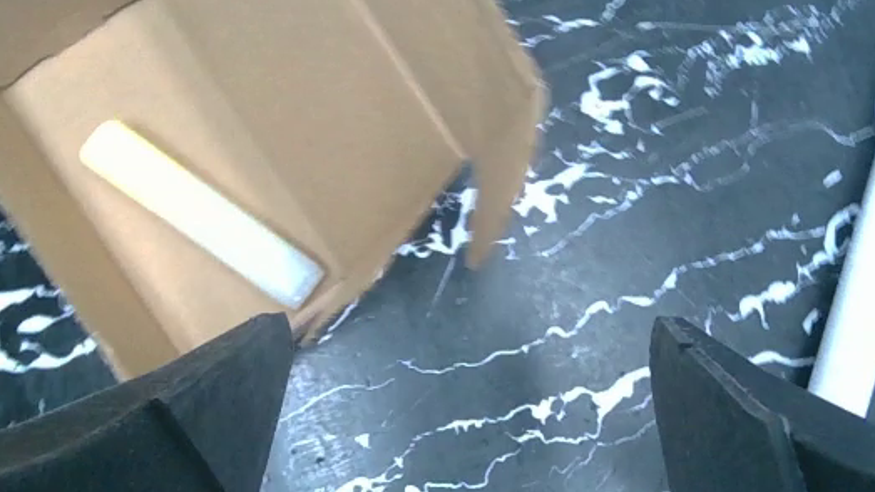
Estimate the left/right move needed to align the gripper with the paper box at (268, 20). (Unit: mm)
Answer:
Left by 74 millimeters
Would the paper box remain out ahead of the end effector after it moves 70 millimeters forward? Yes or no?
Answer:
Yes
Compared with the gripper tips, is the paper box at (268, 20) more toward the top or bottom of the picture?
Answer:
Top
